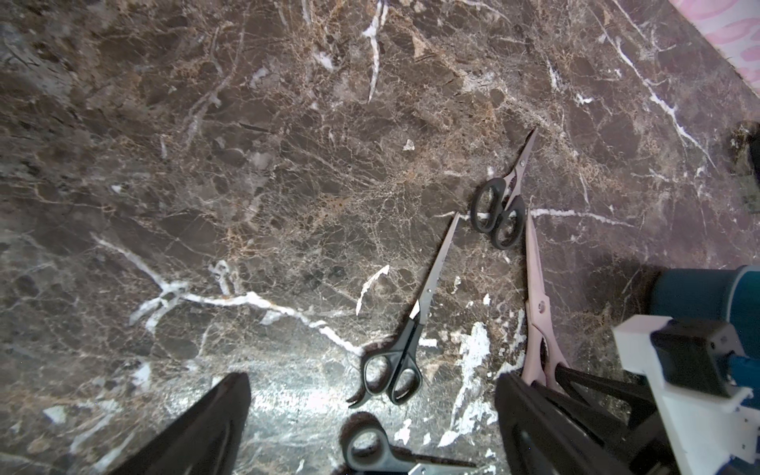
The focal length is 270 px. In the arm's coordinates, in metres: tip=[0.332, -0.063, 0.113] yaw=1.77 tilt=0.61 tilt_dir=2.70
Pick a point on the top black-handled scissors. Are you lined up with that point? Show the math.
Top black-handled scissors: at (497, 185)
Where the gripper would land if it went straight down: (316, 314)
Gap right in the image: about 0.161 m
Gap up in the image: about 0.094 m
Image right, in the arm's axes = (cos(yaw), sin(yaw)) = (cos(1.77), sin(1.77)) = (-0.198, 0.980)
Image up, in the arm's axes = (-sin(yaw), cos(yaw)) = (-0.980, -0.198)
Move = gap right * image right + gap up * image up = 0.161 * (-0.198, 0.980) + 0.094 * (-0.980, -0.198) = (-0.124, 0.139) m
Goal = tip + move = (0.332, -0.063) + (-0.124, 0.139) = (0.208, 0.076) m
Distance to move = sqrt((-0.124)^2 + 0.139^2) = 0.186 m
Lined up (within 0.02 m)? 0.186 >= 0.02, so no
